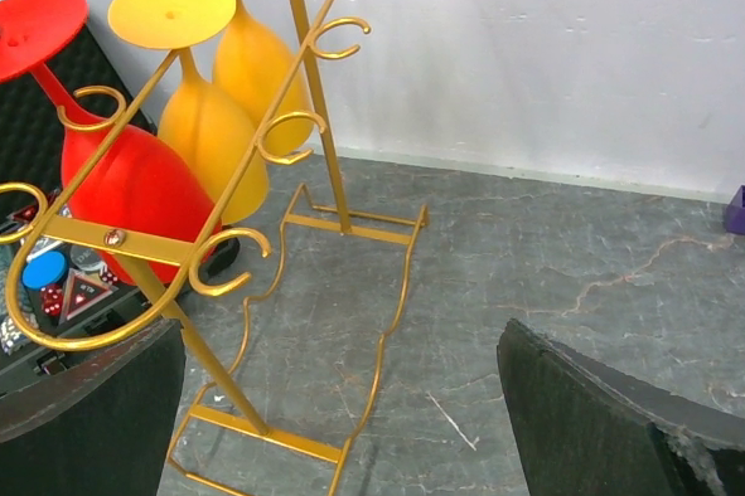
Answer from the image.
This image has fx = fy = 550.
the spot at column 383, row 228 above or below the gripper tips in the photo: Above.
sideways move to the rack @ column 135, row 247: Left: 9 cm.
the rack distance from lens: 24 cm.
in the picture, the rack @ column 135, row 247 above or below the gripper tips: Above.
